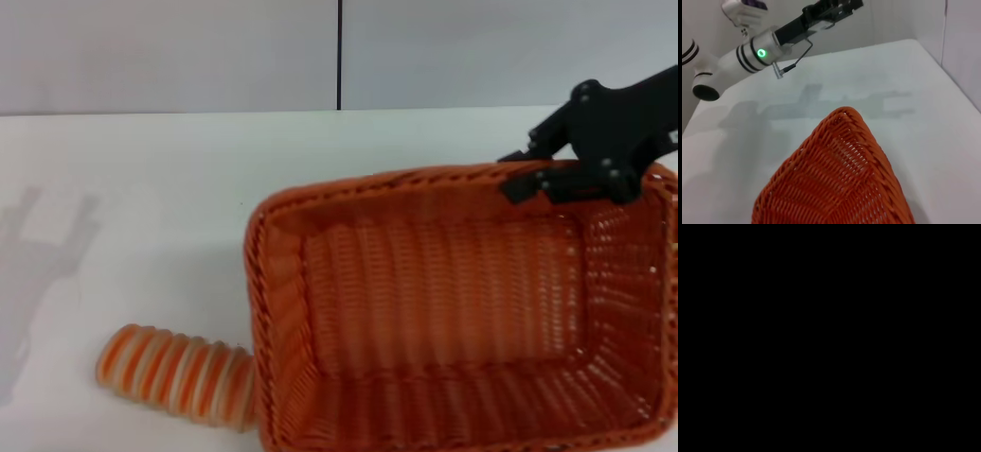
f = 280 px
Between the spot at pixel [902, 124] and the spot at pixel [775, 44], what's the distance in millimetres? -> 276 millimetres.
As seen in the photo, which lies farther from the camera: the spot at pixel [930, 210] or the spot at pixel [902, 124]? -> The spot at pixel [902, 124].
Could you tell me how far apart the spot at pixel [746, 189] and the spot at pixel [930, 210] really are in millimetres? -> 300 millimetres.
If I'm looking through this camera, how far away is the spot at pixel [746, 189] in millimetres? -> 493 millimetres.
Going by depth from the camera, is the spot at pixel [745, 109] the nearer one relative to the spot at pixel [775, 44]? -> No.
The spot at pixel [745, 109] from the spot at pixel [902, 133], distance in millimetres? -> 380 millimetres.
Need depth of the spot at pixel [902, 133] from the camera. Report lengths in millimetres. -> 522 millimetres.
